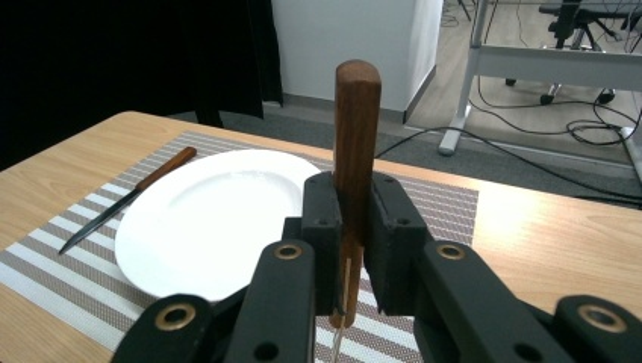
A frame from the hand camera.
**The spot at pixel (252,44) and the fork at (356,162): distance?**
Approximately 1.40m

**Find which of the spot at pixel (85,82) and the fork at (356,162) lies farther from the camera.**
The spot at pixel (85,82)

**What's the straight distance from the spot at pixel (361,23) over to the spot at pixel (100,171)?**
Approximately 1.49m

**At what distance from the camera does the spot at pixel (291,27) appear?**
Approximately 1.81m

**Determine whether the spot at pixel (594,130) or the spot at pixel (252,44) is closer to the camera.**
The spot at pixel (252,44)

**distance camera the spot at pixel (361,23)**
Approximately 1.62m

**From the camera, how far is the spot at pixel (577,79)?**
Approximately 1.39m

**Could you estimate how far the spot at pixel (100,171) is from the camera?**
Approximately 0.46m

